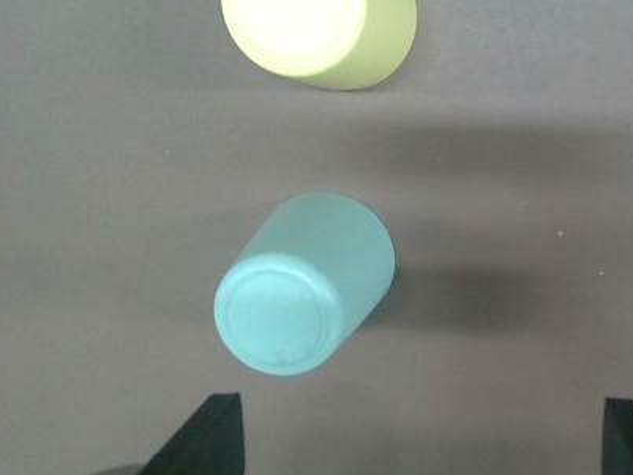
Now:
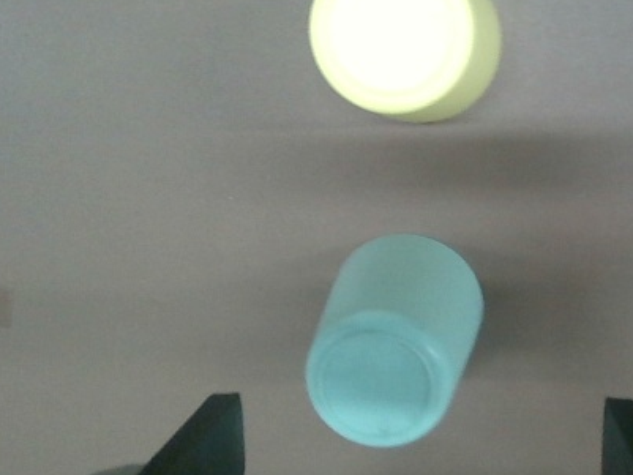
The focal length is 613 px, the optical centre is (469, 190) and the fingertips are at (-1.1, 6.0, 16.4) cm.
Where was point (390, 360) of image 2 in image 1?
[288, 298]
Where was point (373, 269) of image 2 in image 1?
[290, 221]
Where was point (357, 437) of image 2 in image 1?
[254, 363]
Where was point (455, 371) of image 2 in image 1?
[354, 315]
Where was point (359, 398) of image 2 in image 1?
[257, 328]
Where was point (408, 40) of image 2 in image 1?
[305, 11]
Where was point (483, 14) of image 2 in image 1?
out of view
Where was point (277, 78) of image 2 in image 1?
[211, 42]
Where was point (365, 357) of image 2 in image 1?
[266, 293]
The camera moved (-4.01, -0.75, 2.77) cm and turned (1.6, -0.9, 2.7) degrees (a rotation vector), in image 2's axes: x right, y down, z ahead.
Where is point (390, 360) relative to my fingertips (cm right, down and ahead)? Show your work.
In image 1: (288, 298)
Lens distortion: small
Corrected for the turn = (288, 298) rotated by (-1.6, 0.9, -2.7) degrees = (303, 323)
Shift in x = 303 - 390 = -87 px
Pixels from centre = 303 - 469 = -166 px
Depth = (focal length * move right - pixels from centre * move ahead) / shift = (613 * (-4.01) - (-166) * 2.77) / (-87) = (-2458.13 - (-459.82)) / (-87) = -1998.31 / (-87) = 23.0 cm
Right of the camera = (x - centre x) * depth / focal length = (390 - 469) * 23.0 / 613 = -3.0 cm
Down from the camera = (y - centre y) * depth / focal length = (360 - 190) * 23.0 / 613 = 6.4 cm
Offset = (right, down, depth) - fingertips = (-3.0, 6.4, 23.0) - (-1.1, 6.0, 16.4) = (-1.9, 0.4, 6.6) cm
Would the fingertips close on that exact spot? no
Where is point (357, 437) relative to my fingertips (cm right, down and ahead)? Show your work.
In image 1: (254, 363)
Lens distortion: small
Corrected for the turn = (254, 363) rotated by (-1.6, 0.9, -2.7) degrees = (272, 390)
Shift in x = 272 - 357 = -85 px
Pixels from centre = 272 - 469 = -197 px
Depth = (focal length * move right - pixels from centre * move ahead) / shift = (613 * (-4.01) - (-197) * 2.77) / (-85) = (-2458.13 - (-545.69)) / (-85) = -1912.44 / (-85) = 22.5 cm
Right of the camera = (x - centre x) * depth / focal length = (357 - 469) * 22.5 / 613 = -4.1 cm
Down from the camera = (y - centre y) * depth / focal length = (437 - 190) * 22.5 / 613 = 9.1 cm
Offset = (right, down, depth) - fingertips = (-4.1, 9.1, 22.5) - (-1.1, 6.0, 16.4) = (-3.0, 3.1, 6.1) cm
Would the fingertips close on that exact spot? no
